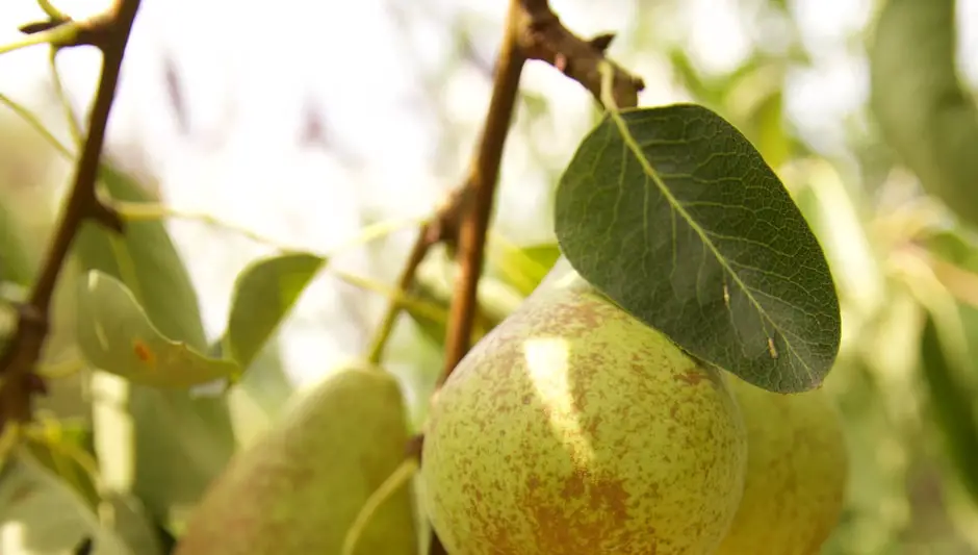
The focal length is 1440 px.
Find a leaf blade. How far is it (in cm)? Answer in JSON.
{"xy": [700, 244], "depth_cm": 28.4}
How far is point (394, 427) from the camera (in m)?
0.359
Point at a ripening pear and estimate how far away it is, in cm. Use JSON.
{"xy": [581, 437], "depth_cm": 26.4}
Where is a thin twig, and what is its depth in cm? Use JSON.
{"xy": [415, 258], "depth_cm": 38.8}
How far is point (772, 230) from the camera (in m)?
0.281
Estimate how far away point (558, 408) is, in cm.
26.8
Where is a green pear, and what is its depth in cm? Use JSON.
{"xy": [788, 472], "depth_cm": 30.9}
